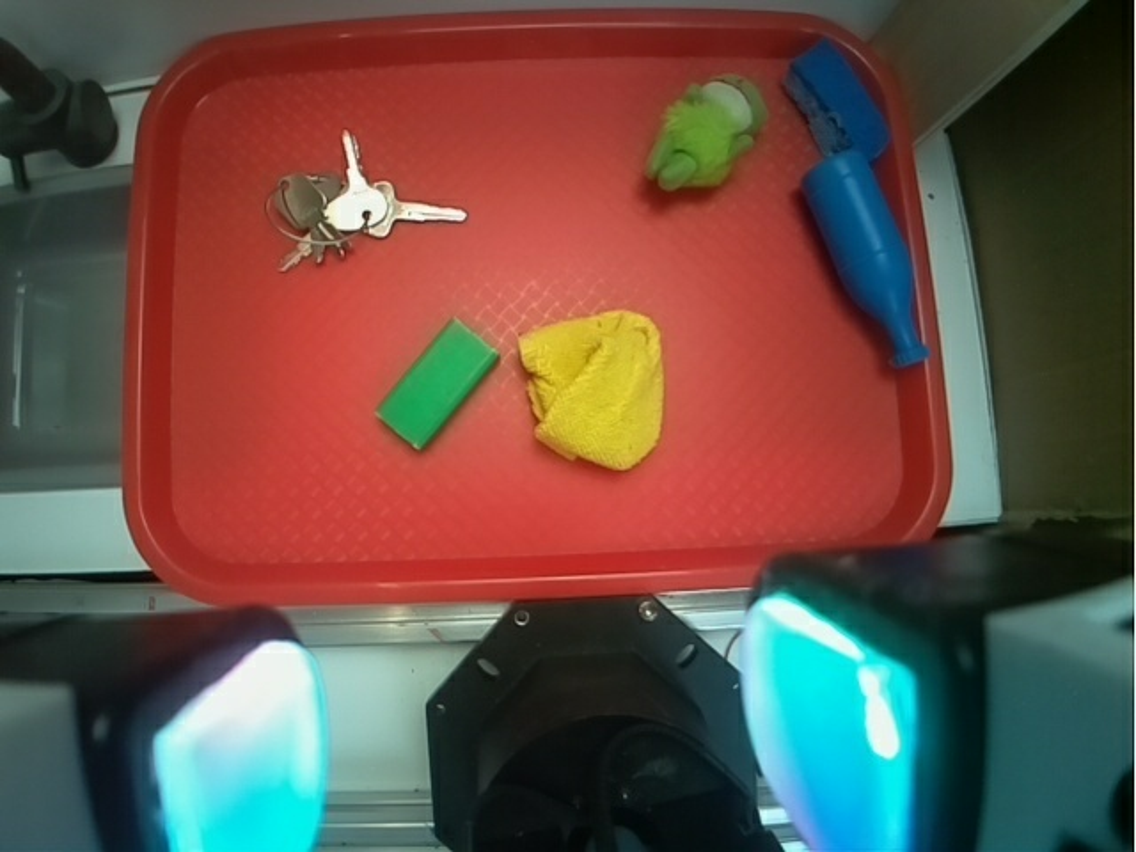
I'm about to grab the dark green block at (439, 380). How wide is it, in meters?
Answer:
approx. 0.031m
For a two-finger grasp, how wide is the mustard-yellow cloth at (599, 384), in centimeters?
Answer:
approx. 6.6cm
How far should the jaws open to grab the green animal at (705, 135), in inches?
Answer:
approx. 1.7in
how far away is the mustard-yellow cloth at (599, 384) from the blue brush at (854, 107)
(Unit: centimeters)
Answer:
approx. 20.4cm
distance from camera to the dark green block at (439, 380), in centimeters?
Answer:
approx. 28.8cm
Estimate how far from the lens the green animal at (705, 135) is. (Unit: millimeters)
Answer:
approx. 279mm
